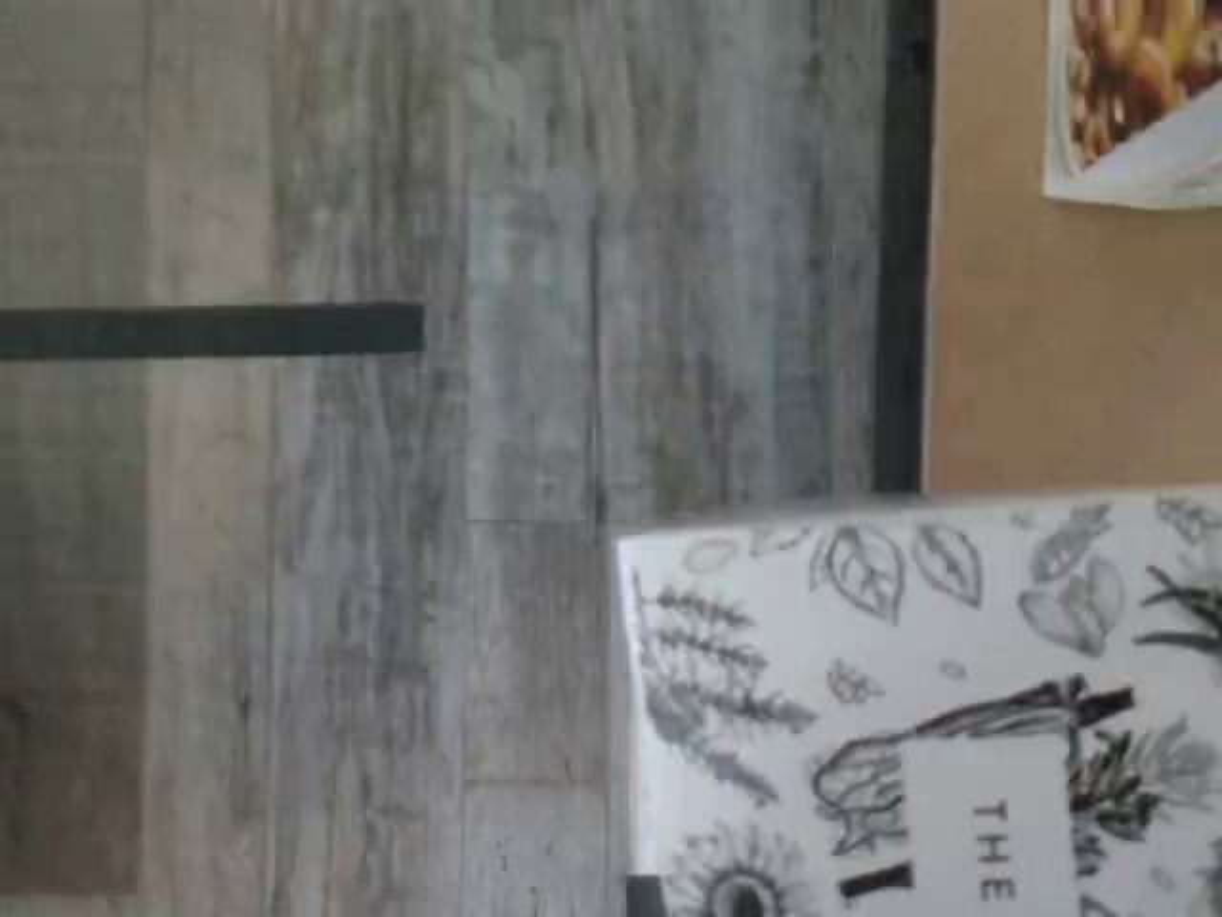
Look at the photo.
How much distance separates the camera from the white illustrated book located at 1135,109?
283 mm
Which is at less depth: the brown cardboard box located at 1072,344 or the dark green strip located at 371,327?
the brown cardboard box
